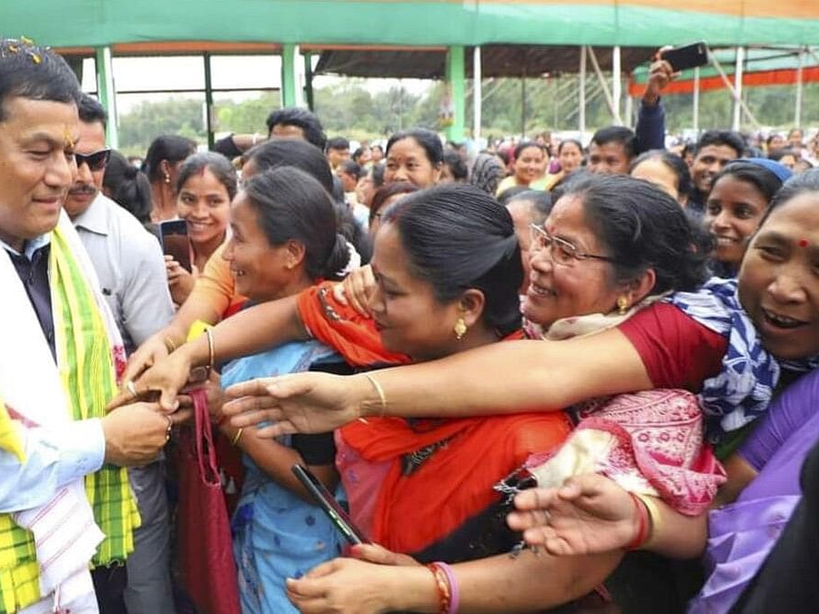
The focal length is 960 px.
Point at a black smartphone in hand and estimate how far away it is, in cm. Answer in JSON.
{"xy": [329, 505], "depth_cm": 132.7}
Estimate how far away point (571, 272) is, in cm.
131.6
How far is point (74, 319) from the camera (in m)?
1.45
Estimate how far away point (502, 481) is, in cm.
116.2
